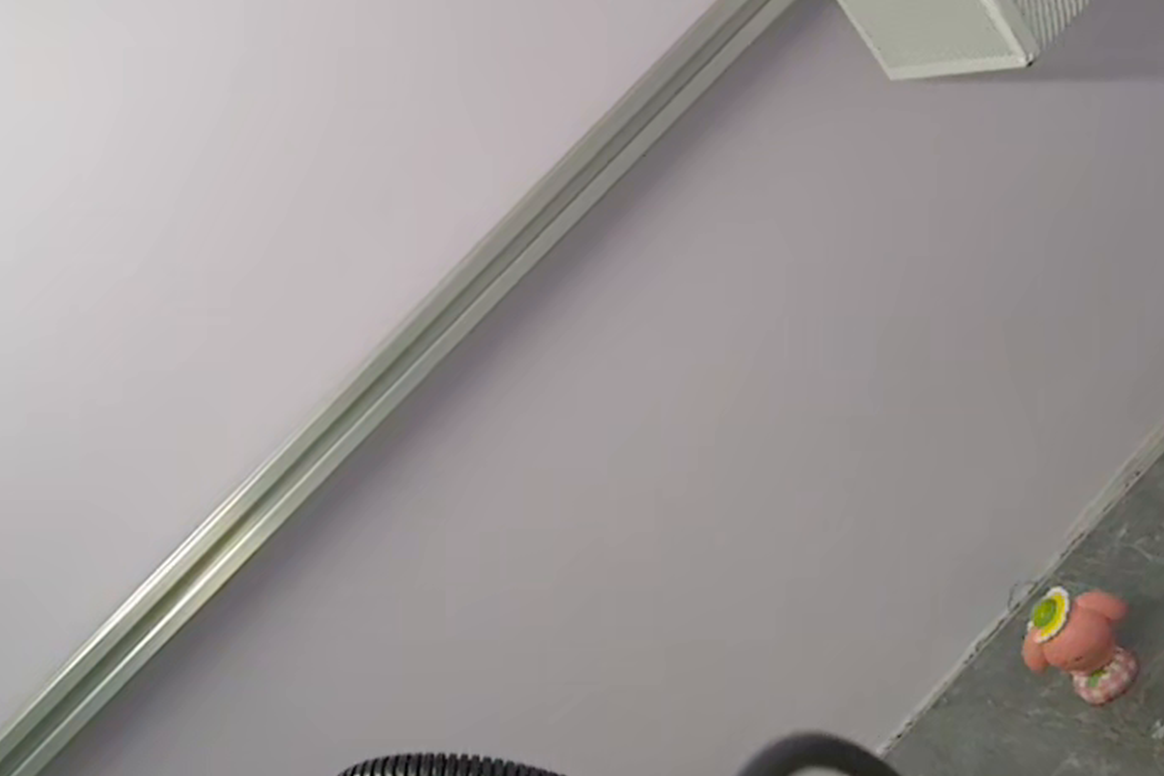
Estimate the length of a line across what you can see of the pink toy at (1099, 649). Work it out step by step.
Real size ≈ 6.9 cm
Edges: (1032, 608), (1137, 672)
Size in pixels = √((1137 − 1032)² + (672 − 608)²) = 123 px
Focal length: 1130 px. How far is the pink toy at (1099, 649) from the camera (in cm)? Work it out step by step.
Distance = focal length × real size ÷ size in pixels = 1130 × 6.9 ÷ 123 = 63.4 cm
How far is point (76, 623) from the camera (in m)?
0.664
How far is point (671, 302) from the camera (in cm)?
71.0
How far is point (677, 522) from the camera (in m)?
0.735
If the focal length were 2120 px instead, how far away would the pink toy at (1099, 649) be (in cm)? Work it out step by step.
Distance = focal length × real size ÷ size in pixels = 2120 × 6.9 ÷ 123 = 118.9 cm
